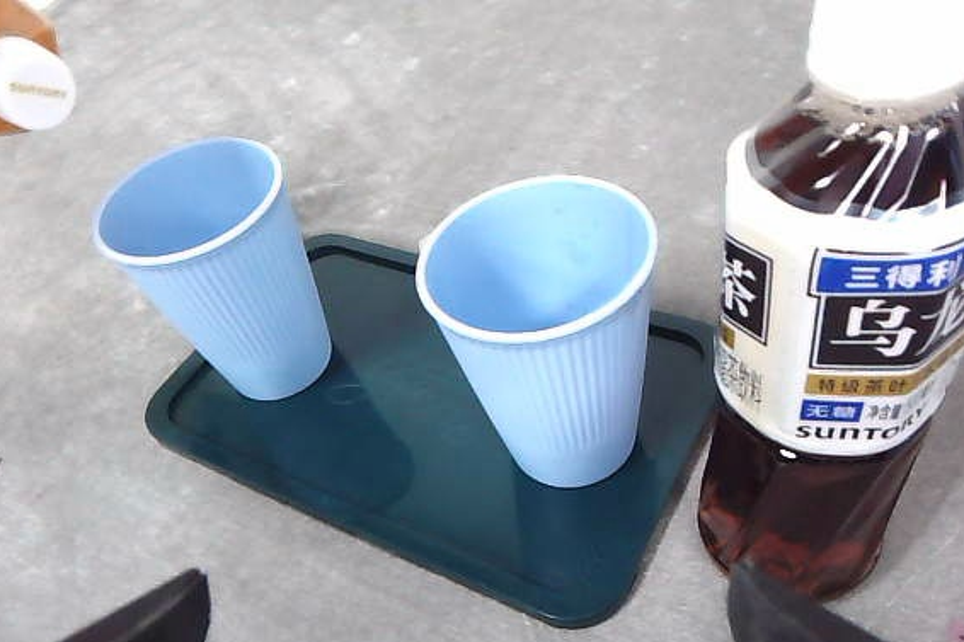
The correct sideways move for the gripper to avoid the bottle @ (860, 246) is to the left.
Compared with the tray @ (389, 452), the label @ (847, 314) sits to the right in the photo.
Pushing the tray @ (389, 452) to the label @ (847, 314) moves it, in depth from the camera, closer
Pushing the tray @ (389, 452) to the bottle @ (860, 246) moves it, in depth from the camera, closer
